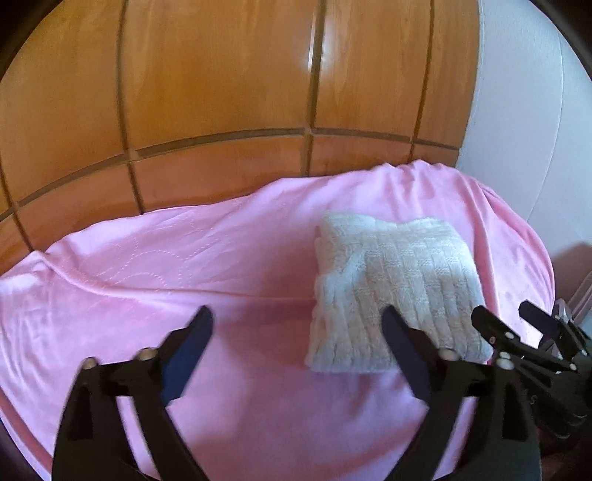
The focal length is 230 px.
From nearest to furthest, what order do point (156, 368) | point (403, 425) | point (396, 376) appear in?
1. point (156, 368)
2. point (403, 425)
3. point (396, 376)

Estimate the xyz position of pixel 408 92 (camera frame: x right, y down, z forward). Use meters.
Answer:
(0.321, -0.434, 0.471)

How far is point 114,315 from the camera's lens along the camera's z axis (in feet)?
0.725

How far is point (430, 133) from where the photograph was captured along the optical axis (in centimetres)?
59.9

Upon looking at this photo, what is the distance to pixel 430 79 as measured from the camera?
459mm

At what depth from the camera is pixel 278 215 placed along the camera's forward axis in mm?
399

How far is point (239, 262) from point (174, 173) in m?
0.242

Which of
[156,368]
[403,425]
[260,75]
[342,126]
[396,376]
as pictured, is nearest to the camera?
[156,368]

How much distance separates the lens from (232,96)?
0.340m

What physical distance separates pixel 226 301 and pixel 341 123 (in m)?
0.455

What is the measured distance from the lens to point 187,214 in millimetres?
405

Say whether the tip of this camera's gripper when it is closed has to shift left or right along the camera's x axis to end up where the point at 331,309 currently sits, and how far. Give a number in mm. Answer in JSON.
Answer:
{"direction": "right", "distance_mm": 33}

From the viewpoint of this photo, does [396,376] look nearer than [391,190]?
Yes

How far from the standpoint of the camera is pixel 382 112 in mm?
488

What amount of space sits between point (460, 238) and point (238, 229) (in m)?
0.356

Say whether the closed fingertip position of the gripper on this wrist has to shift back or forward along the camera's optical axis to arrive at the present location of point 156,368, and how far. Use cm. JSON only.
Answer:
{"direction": "back", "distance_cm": 7.0}

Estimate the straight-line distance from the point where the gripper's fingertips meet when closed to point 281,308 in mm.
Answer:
139

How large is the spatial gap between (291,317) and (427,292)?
0.520 ft

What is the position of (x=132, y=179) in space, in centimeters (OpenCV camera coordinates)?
(-31.8, -13.1, 34.6)

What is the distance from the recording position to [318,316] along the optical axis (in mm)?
200

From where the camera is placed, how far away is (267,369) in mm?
207

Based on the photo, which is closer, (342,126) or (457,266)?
(457,266)

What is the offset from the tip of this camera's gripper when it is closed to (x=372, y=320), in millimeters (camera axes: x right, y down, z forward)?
(73, 36, 67)

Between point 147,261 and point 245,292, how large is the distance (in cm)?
17.6

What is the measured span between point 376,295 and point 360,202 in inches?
10.70

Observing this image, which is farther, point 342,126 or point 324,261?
point 342,126

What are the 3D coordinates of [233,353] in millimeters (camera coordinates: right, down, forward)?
(-66, 115, 217)
